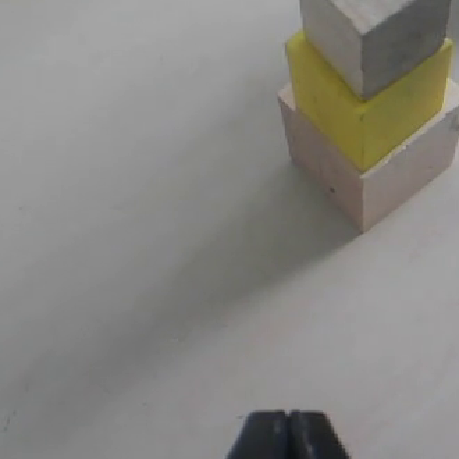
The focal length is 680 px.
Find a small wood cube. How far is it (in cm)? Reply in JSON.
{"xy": [374, 27], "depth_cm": 28.8}
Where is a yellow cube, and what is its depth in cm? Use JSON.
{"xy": [365, 130], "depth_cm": 34.2}
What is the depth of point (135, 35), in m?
0.53
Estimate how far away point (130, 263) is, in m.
0.47
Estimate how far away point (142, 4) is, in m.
0.54
